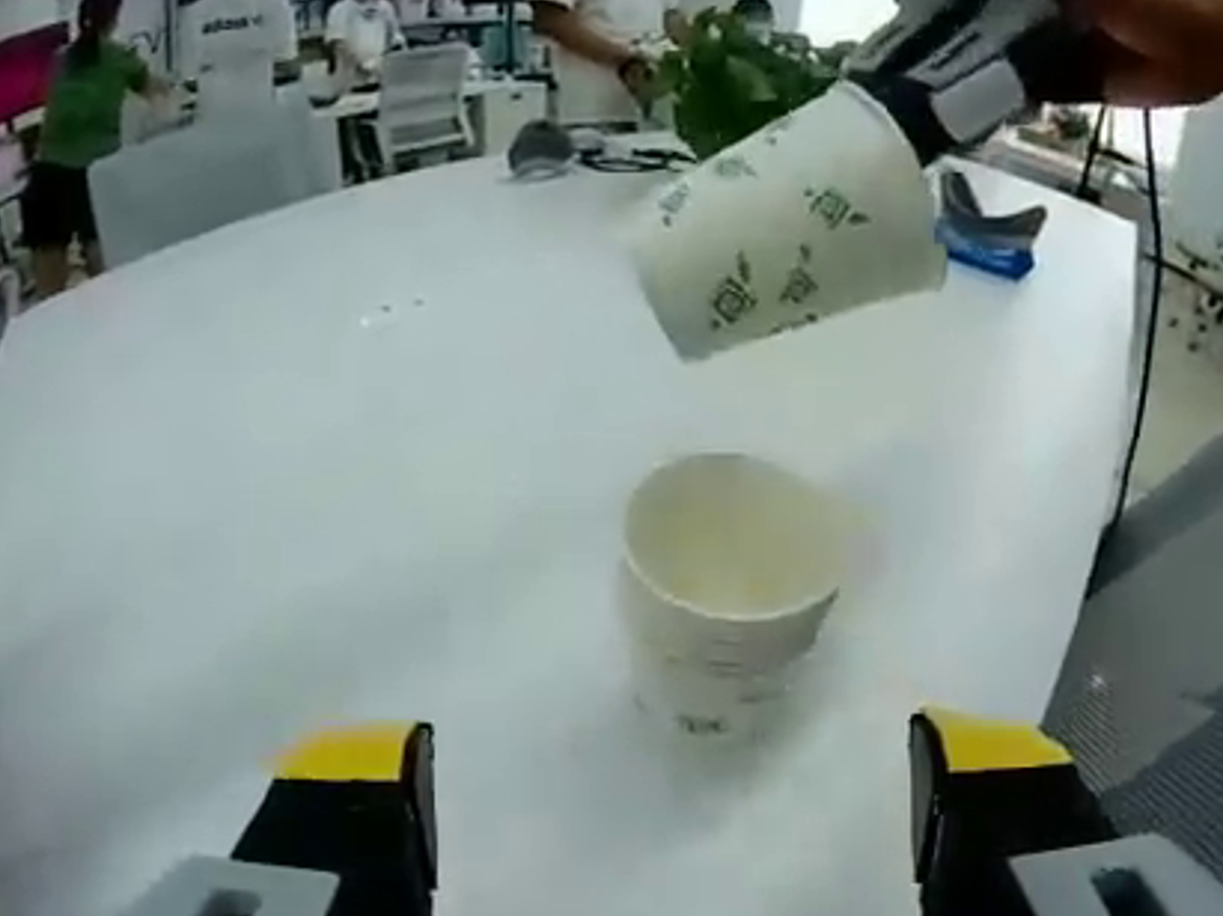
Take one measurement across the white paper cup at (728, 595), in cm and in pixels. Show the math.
Real size ≈ 6.2 cm
Opposite edges: (623, 588), (831, 603)
Size in pixels = √((831 - 623)² + (603 - 588)²) = 209 px
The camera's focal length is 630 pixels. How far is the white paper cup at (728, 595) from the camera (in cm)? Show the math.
Depth = focal length · real size / size in pixels = 630 · 6.2 / 209 = 18.7 cm
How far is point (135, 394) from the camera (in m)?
0.420
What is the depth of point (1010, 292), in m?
0.709
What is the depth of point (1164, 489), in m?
0.341
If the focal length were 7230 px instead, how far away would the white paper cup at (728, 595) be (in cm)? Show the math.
Depth = focal length · real size / size in pixels = 7230 · 6.2 / 209 = 214.5 cm
